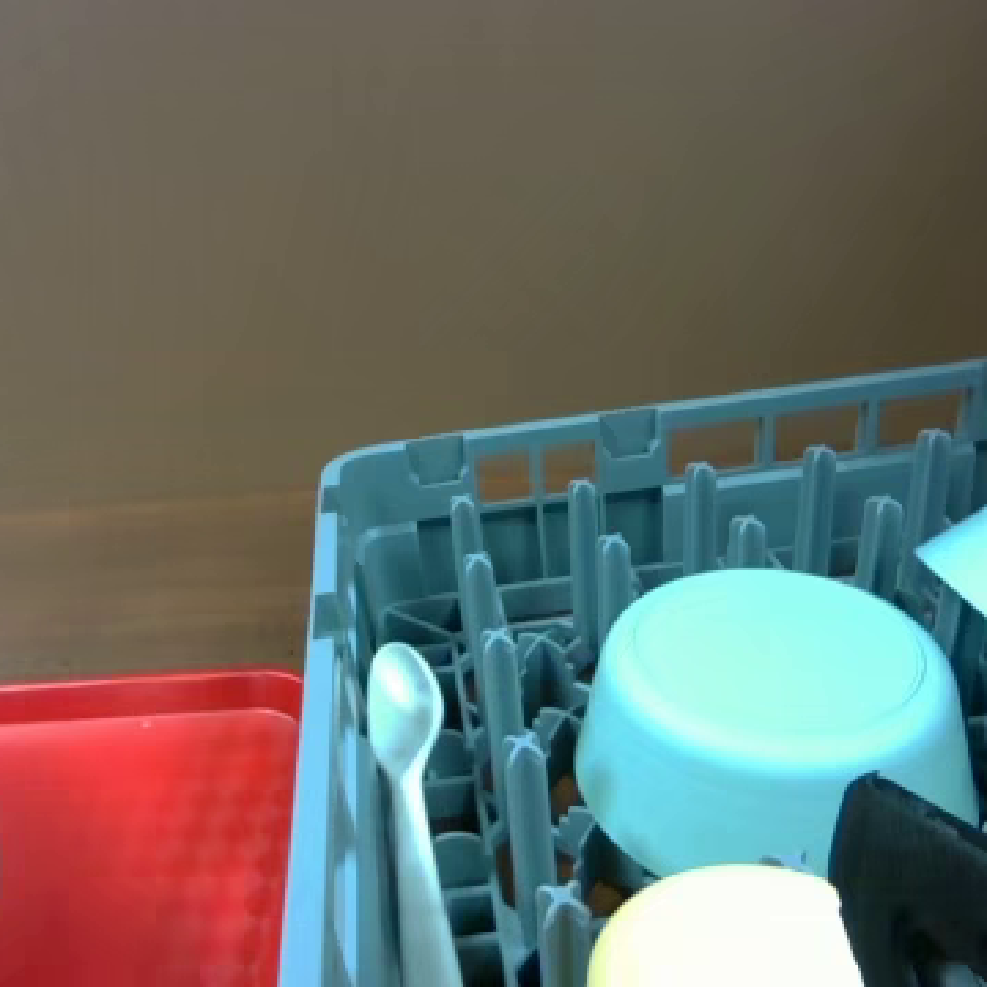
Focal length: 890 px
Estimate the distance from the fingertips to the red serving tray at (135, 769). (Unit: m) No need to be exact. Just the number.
0.33
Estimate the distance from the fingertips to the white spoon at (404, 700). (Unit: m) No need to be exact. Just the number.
0.23
